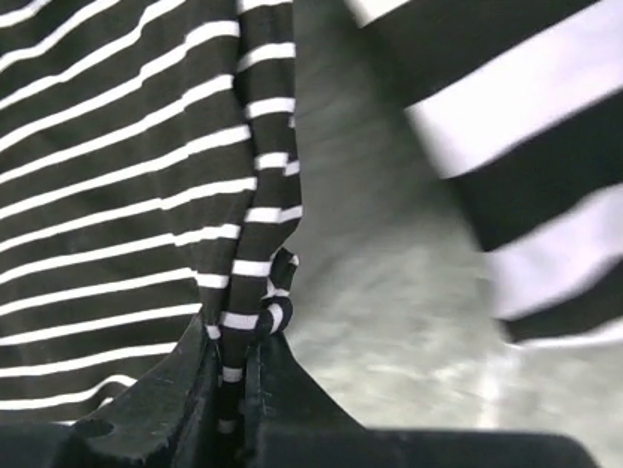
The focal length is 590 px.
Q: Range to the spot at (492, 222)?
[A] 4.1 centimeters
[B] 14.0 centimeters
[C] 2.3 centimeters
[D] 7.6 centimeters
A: [B]
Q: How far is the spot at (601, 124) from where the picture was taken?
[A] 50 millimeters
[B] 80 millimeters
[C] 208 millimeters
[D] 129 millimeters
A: [D]
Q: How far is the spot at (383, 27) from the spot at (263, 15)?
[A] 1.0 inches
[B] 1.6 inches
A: [A]
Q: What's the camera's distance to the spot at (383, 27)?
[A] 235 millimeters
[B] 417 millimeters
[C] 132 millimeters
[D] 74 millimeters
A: [C]
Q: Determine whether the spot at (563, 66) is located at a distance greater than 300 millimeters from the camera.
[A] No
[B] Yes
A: [A]
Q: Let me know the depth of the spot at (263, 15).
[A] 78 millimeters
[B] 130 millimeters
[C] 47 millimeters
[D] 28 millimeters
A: [B]
